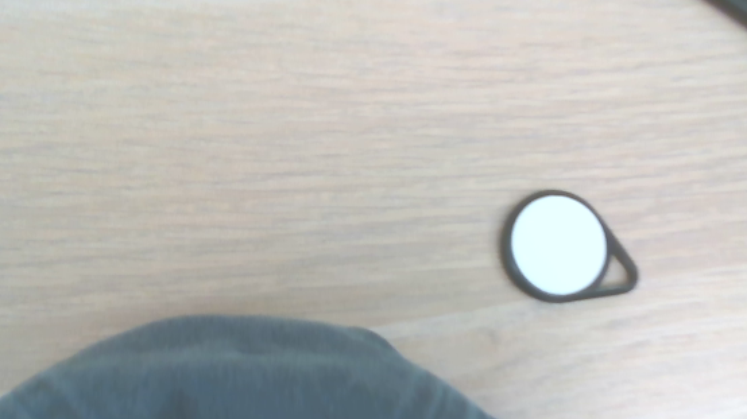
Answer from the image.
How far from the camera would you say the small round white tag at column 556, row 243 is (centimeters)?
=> 25 centimeters
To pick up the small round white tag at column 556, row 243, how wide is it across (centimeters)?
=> 3 centimeters
